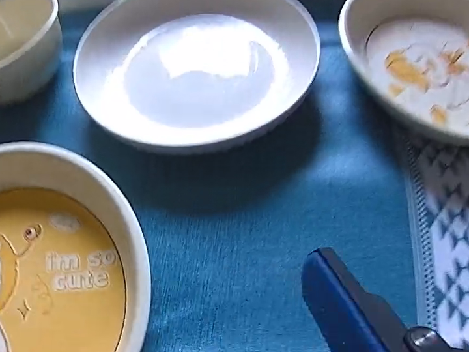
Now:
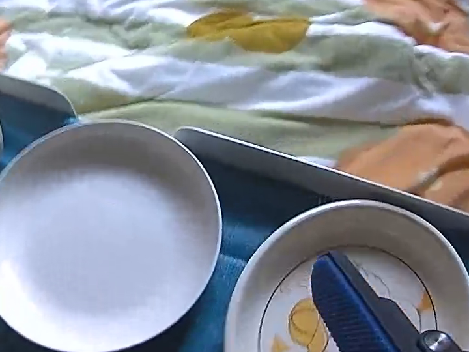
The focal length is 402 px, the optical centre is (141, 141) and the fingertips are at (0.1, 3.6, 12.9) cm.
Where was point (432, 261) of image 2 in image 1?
[460, 9]
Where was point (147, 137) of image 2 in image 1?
out of view
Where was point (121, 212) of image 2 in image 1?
[211, 44]
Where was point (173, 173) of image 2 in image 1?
[244, 3]
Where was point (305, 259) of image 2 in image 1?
[375, 27]
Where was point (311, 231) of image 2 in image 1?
[370, 4]
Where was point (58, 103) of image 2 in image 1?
out of view
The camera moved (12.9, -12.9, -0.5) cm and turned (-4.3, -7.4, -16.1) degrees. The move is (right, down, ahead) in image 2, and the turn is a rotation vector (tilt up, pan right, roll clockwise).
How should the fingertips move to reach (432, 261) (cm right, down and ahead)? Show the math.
Same point in image 1: (460, 9)
Lens distortion: too large to triangulate
Estimated depth ~ 21.1 cm
Right of the camera ~ 19.8 cm
Down from the camera ~ 8.2 cm
Offset = (right, down, depth) - fingertips = (19.8, 8.2, 21.1) - (0.1, 3.6, 12.9) = (19.7, 4.6, 8.2) cm
Between the fingers? no
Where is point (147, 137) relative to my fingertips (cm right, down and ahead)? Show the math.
Same point in image 1: out of view, so can't triangulate
Estimated depth ~ 30.2 cm
Right of the camera = (x - centre x) * depth / focal length = (147 - 141) * 30.2 / 402 = 0.5 cm
Down from the camera = (y - centre y) * depth / focal length = (137 - 141) * 30.2 / 402 = -0.3 cm
Offset = (right, down, depth) - fingertips = (0.5, -0.3, 30.2) - (0.1, 3.6, 12.9) = (0.4, -3.9, 17.3) cm
Between the fingers? no
